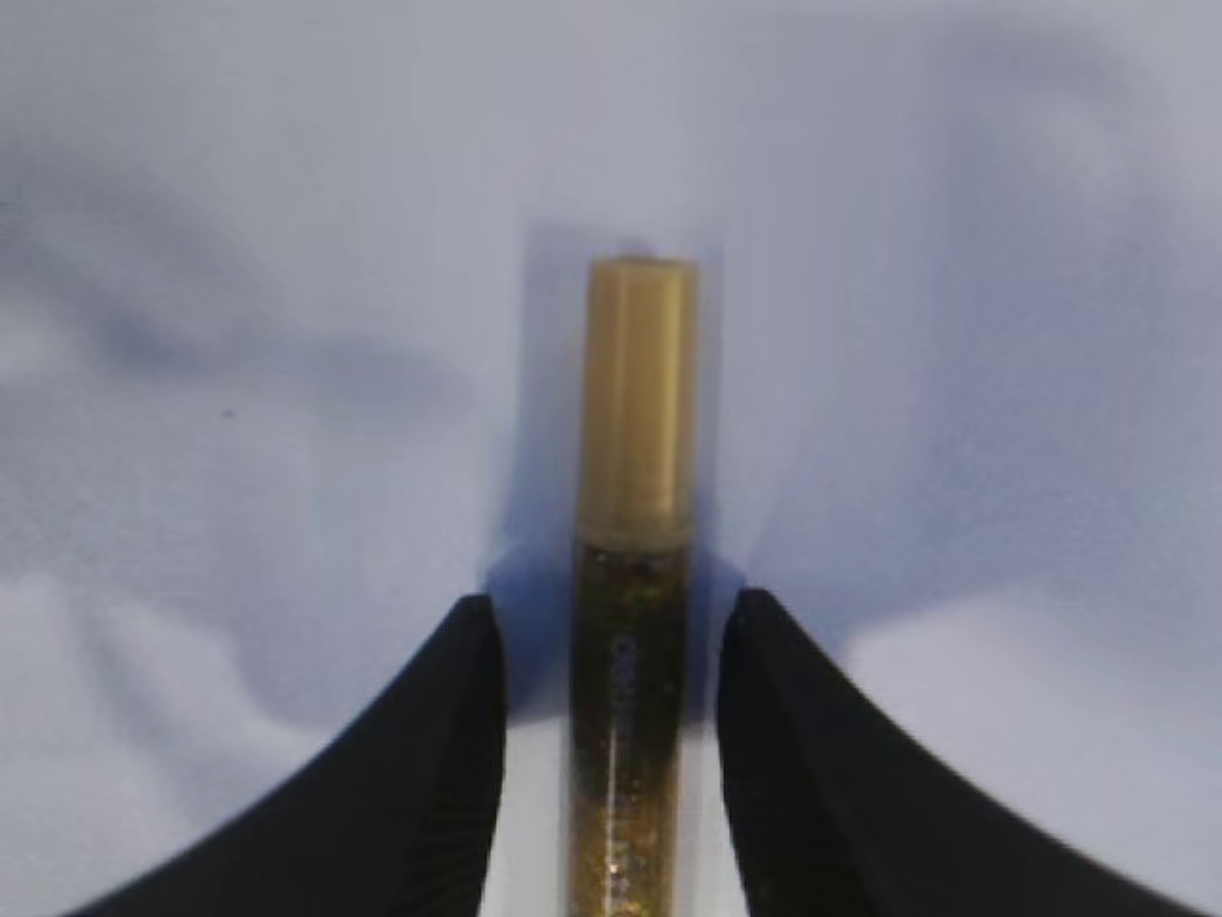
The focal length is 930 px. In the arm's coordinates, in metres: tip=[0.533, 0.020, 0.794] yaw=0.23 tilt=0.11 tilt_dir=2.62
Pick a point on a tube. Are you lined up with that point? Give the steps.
Tube: at (631, 575)
Going straight down, the gripper lands at: (606, 619)
Offset right in the picture: about 0.004 m
Offset up in the picture: about 0.012 m
Picture right, in the arm's axes = (cos(yaw), sin(yaw)) = (cos(0.23), sin(0.23)) = (0.974, 0.228)
Picture up, in the arm's axes = (-sin(yaw), cos(yaw)) = (-0.228, 0.974)
Move = offset right * picture right + offset up * picture up = 0.004 * (0.974, 0.228) + 0.012 * (-0.228, 0.974) = (0.001, 0.013) m
Goal = tip + move = (0.533, 0.020) + (0.001, 0.013) = (0.534, 0.033) m
Length of the move = sqrt(0.001^2 + 0.013^2) = 0.013 m
Lined up (within 0.02 m)? 0.013 < 0.02, so yes
